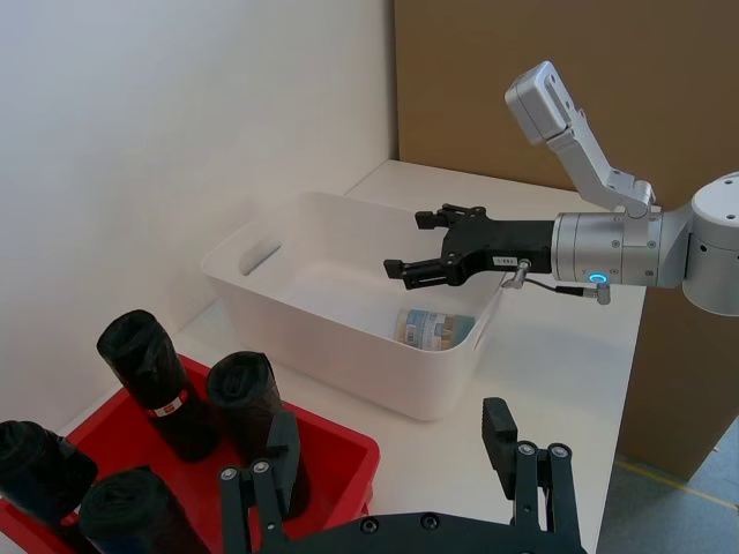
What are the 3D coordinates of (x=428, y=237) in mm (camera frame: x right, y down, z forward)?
(66, -39, 528)

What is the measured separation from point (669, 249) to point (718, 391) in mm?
703

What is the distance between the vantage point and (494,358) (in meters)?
0.49

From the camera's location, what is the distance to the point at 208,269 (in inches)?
18.87

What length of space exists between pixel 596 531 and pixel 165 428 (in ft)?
1.16

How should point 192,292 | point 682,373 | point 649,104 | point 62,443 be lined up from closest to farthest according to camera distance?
point 62,443 → point 192,292 → point 649,104 → point 682,373

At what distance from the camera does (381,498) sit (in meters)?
0.38

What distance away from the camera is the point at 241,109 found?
0.56 meters

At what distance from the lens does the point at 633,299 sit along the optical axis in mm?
541

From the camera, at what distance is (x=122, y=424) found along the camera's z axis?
404mm

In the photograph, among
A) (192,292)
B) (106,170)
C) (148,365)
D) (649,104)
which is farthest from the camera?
(649,104)

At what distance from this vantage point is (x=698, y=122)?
1.991 feet

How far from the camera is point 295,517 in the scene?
14.60 inches

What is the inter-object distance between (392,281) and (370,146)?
0.35 meters

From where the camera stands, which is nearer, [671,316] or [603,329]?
[603,329]

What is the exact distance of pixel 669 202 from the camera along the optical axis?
26.85 inches

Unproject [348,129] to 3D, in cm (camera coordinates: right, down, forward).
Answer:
(-4.0, -23.9, 76.8)

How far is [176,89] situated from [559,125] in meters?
0.39

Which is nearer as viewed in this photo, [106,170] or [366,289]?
[106,170]

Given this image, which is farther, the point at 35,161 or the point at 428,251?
the point at 428,251

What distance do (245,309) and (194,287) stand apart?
0.461 feet

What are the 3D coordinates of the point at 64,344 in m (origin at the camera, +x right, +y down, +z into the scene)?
(-0.300, 0.071, 0.439)

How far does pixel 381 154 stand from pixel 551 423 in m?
0.62
